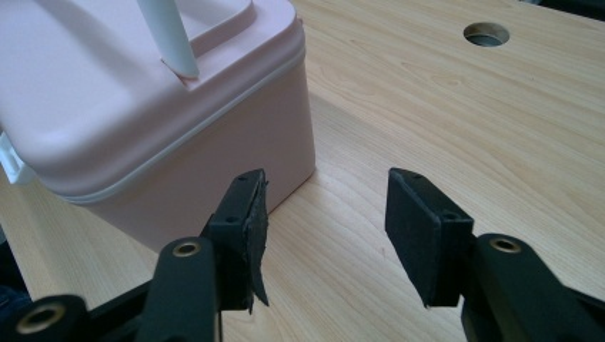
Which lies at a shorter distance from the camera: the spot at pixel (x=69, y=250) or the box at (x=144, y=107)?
box at (x=144, y=107)
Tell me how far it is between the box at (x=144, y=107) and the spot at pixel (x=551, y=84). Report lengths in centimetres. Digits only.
36.5
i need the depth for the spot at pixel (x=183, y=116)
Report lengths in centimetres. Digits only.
14.7
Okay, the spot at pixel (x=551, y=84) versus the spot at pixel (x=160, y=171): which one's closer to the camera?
spot at pixel (x=160, y=171)
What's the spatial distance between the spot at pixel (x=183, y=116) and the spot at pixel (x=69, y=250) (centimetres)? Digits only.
21.6
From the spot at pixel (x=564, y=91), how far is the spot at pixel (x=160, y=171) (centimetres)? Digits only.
36.5
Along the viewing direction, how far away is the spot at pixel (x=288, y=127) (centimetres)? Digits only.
21.2
